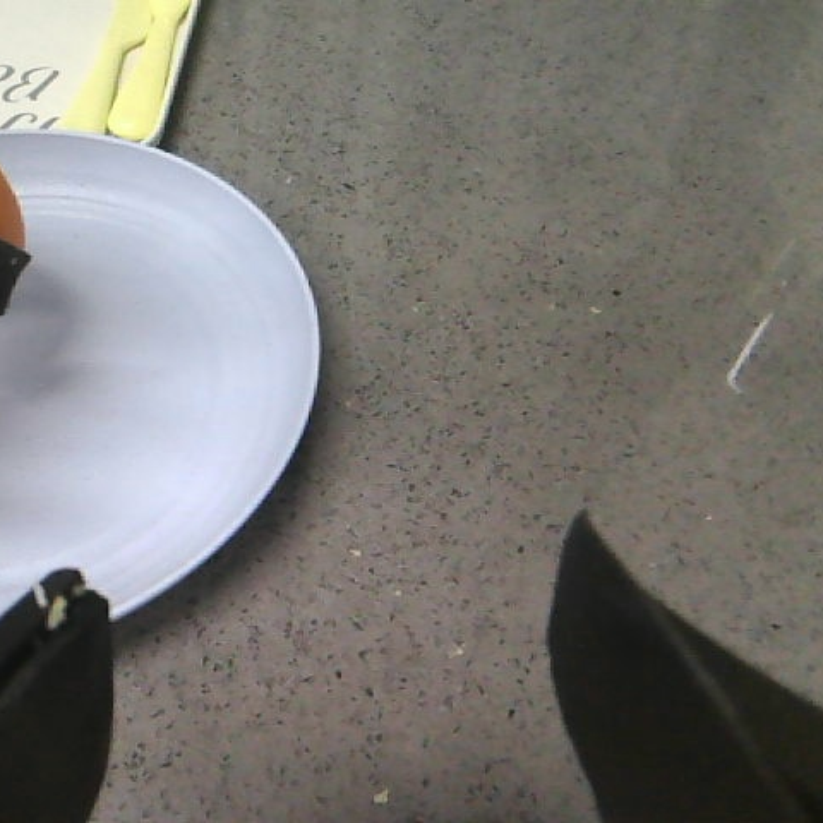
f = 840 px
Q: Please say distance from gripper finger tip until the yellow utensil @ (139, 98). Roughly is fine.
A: 34 centimetres
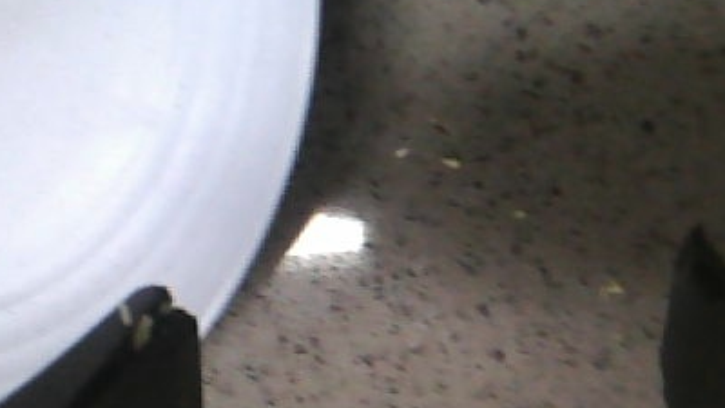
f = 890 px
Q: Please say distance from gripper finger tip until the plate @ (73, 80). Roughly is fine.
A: 12 centimetres
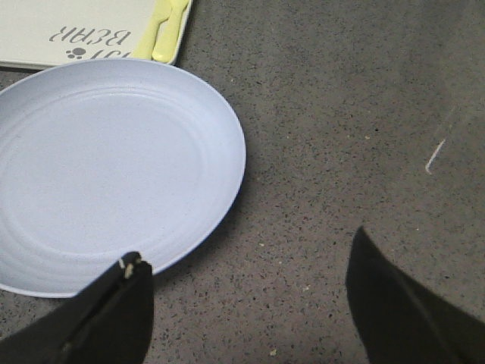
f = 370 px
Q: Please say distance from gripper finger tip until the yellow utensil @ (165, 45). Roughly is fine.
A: 34 centimetres
